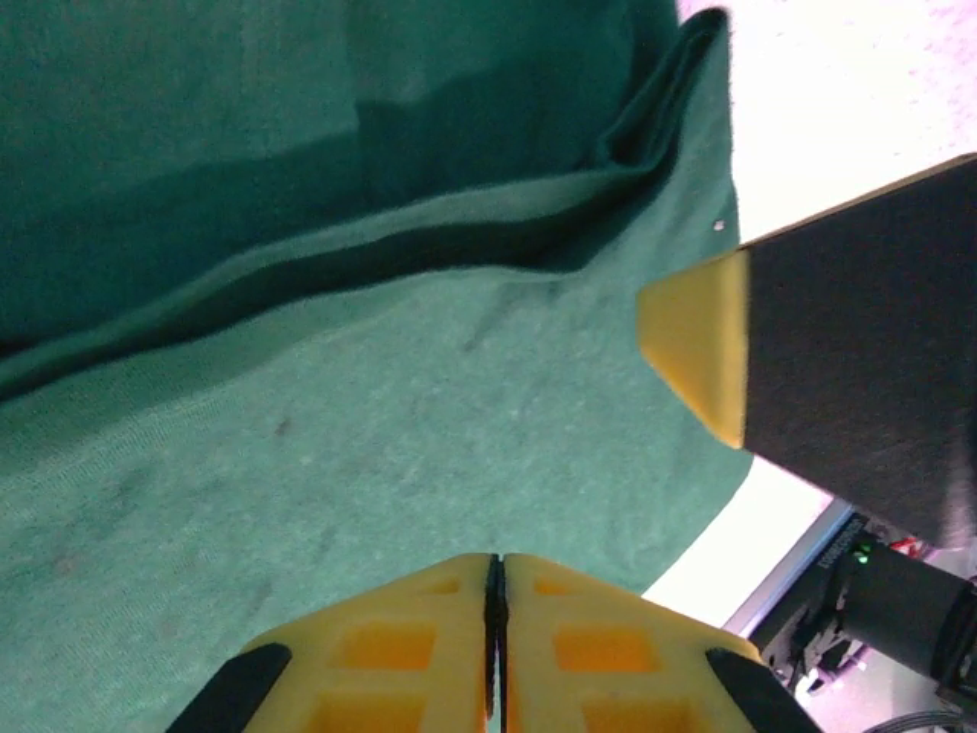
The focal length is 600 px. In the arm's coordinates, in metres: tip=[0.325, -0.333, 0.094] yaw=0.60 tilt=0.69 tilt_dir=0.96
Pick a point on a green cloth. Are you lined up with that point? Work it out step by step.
Green cloth: at (383, 397)
Spot straight below the gripper: (313, 439)
Error right in the picture: about 0.020 m
Error up in the picture: about 0.008 m
Picture right, in the arm's axes = (cos(yaw), sin(yaw)) = (cos(0.60), sin(0.60)) = (0.825, 0.565)
Picture up, in the arm's axes = (-sin(yaw), cos(yaw)) = (-0.565, 0.825)
Move = error right * picture right + error up * picture up = 0.020 * (0.825, 0.565) + 0.008 * (-0.565, 0.825) = (0.012, 0.018) m
Goal = tip + move = (0.325, -0.333) + (0.012, 0.018) = (0.337, -0.315) m
Distance to move = sqrt(0.012^2 + 0.018^2) = 0.022 m
Lined up (within 0.02 m)? 0.022 >= 0.02, so no
